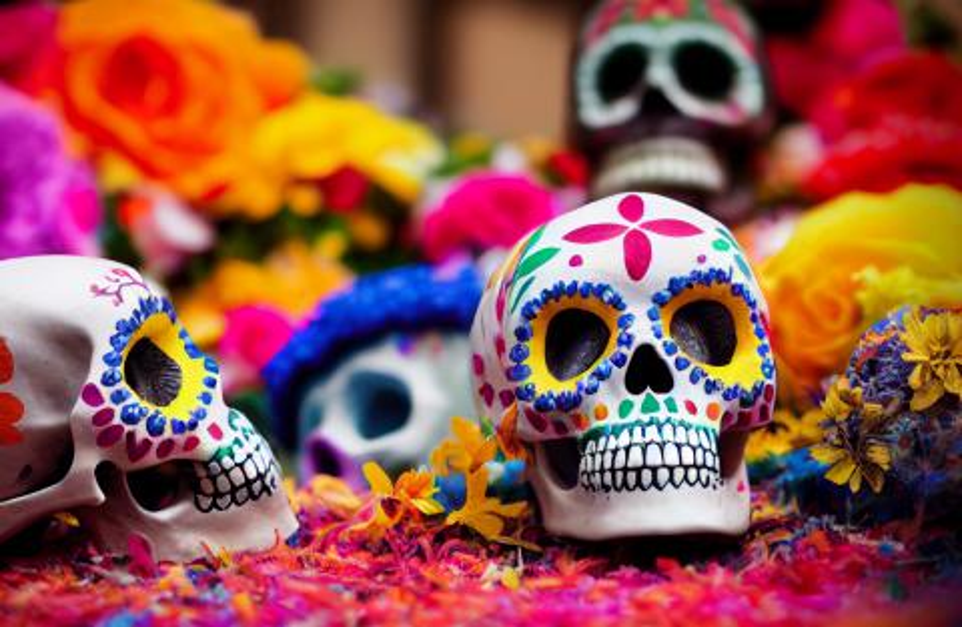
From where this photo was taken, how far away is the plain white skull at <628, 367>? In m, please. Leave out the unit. 0.665
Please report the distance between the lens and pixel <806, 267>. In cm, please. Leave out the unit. 79.3
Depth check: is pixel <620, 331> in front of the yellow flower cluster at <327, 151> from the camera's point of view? yes
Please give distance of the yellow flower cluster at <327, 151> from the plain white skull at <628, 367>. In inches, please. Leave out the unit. 16.4
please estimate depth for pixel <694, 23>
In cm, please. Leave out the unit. 97.6
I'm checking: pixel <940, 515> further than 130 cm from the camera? no
